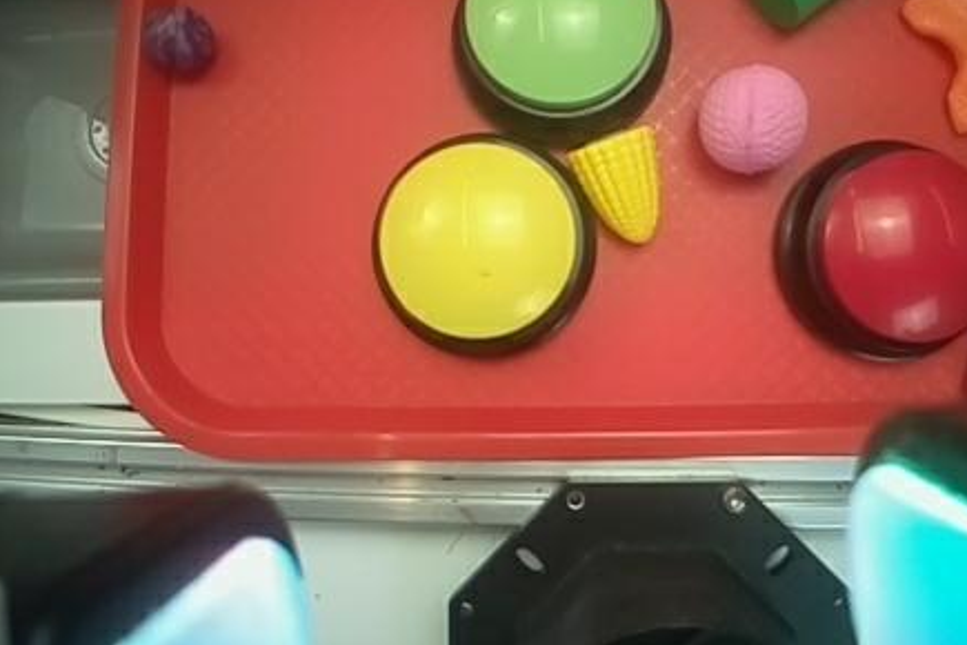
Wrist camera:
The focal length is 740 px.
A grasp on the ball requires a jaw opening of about 1.1 in.
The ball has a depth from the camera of 10.9 in.
